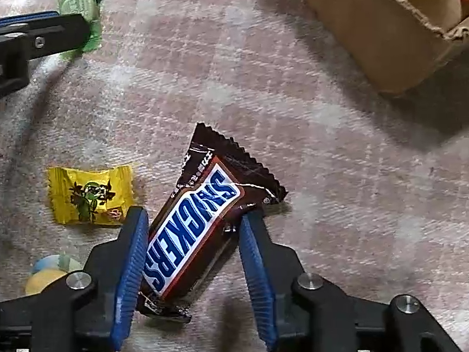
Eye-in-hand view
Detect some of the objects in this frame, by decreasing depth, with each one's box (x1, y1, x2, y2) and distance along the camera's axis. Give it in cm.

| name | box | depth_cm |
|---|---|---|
| yellow candy | [48, 165, 133, 226] | 13.8 |
| brown Snickers bar | [138, 123, 286, 323] | 12.3 |

